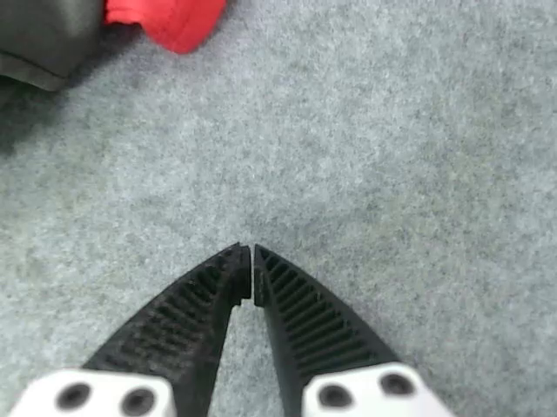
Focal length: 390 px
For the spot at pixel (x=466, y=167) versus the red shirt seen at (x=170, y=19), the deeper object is the spot at pixel (x=466, y=167).
